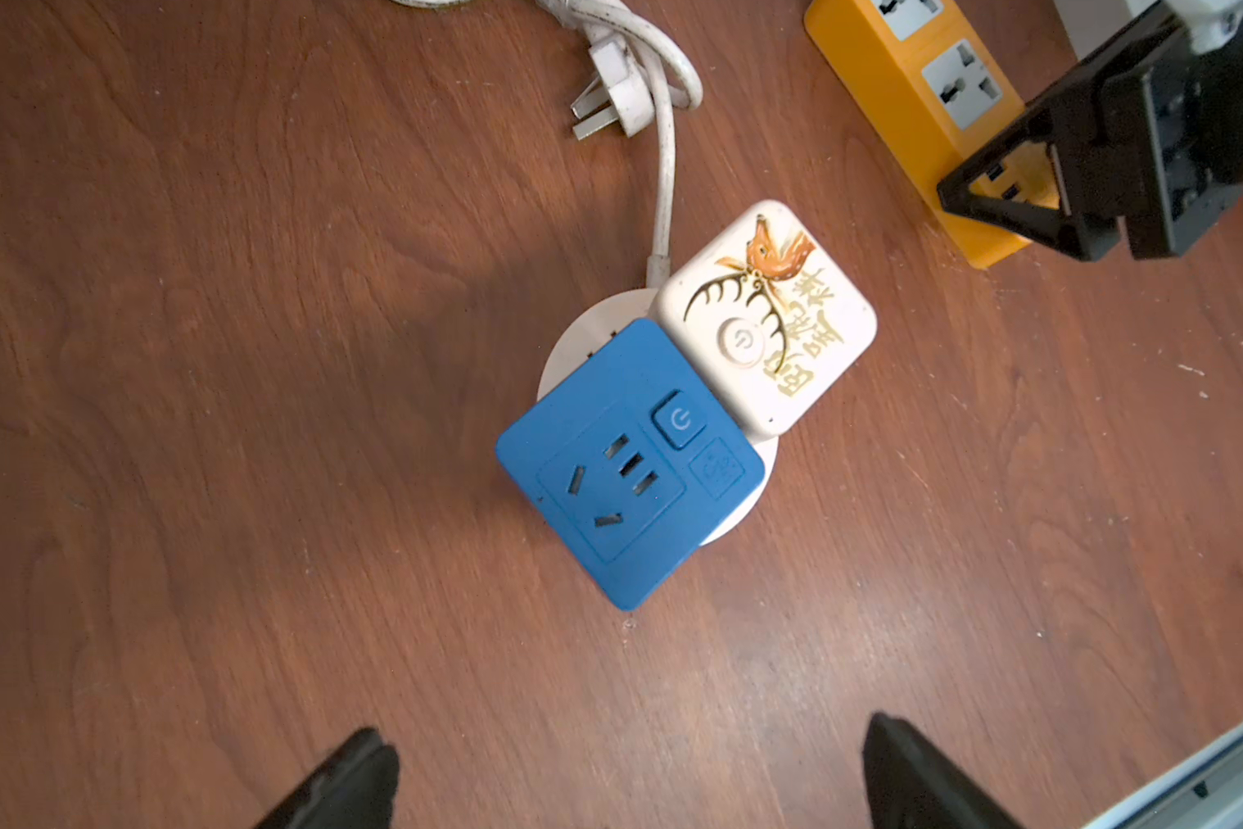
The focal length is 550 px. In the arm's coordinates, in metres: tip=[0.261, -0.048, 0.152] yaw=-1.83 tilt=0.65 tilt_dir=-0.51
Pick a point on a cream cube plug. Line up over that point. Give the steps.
Cream cube plug: pixel (768, 317)
Where the gripper would land: (578, 602)
Offset right in the picture ≈ 0.050 m
Offset up in the picture ≈ 0.091 m
Picture right, in the arm's axes = (cos(yaw), sin(yaw)) = (cos(-1.83), sin(-1.83)) = (-0.256, -0.967)
Picture up, in the arm's axes = (-sin(yaw), cos(yaw)) = (0.967, -0.256)
Move = offset right × picture right + offset up × picture up = 0.050 × (-0.256, -0.967) + 0.091 × (0.967, -0.256) = (0.075, -0.072) m
Target = tip + move = (0.261, -0.048) + (0.075, -0.072) = (0.336, -0.120) m
Length of the move = √(0.075² + (-0.072)²) = 0.104 m
Lined up before moving (within 0.02 m)? 0.104 ≥ 0.02, so no
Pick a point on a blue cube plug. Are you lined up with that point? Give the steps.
Blue cube plug: pixel (628, 467)
Where the gripper would land: (578, 602)
Offset right in the picture ≈ 0.007 m
Offset up in the picture ≈ 0.047 m
Picture right, in the arm's axes = (cos(yaw), sin(yaw)) = (cos(-1.83), sin(-1.83)) = (-0.256, -0.967)
Picture up, in the arm's axes = (-sin(yaw), cos(yaw)) = (0.967, -0.256)
Move = offset right × picture right + offset up × picture up = 0.007 × (-0.256, -0.967) + 0.047 × (0.967, -0.256) = (0.044, -0.019) m
Target = tip + move = (0.261, -0.048) + (0.044, -0.019) = (0.305, -0.067) m
Length of the move = √(0.044² + (-0.019)²) = 0.048 m
Lined up (within 0.02 m)? 0.048 ≥ 0.02, so no
